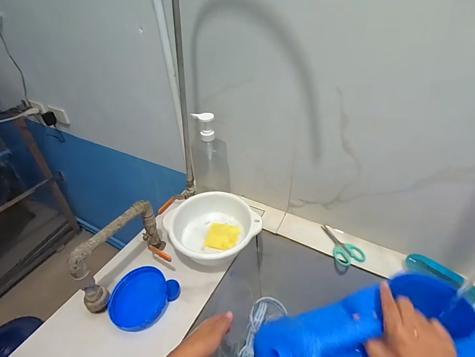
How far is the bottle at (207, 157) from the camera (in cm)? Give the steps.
Edges: (207, 112), (212, 191)
Actual size across the line of sight ≈ 21.6 cm
Size in pixels = √((212 − 207)² + (191 − 112)²) = 79 px
Focal length ≈ 260 px
Distance from the camera = focal length × actual size / size in pixels = 260 × 21.6 / 79 = 71.1 cm
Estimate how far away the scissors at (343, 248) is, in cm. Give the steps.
Edges: (321, 227), (365, 258)
Actual size across the line of sight ≈ 13.2 cm
Size in pixels = √((365 − 321)² + (258 − 227)²) = 54 px
Distance from the camera = focal length × actual size / size in pixels = 260 × 13.2 / 54 = 63.6 cm
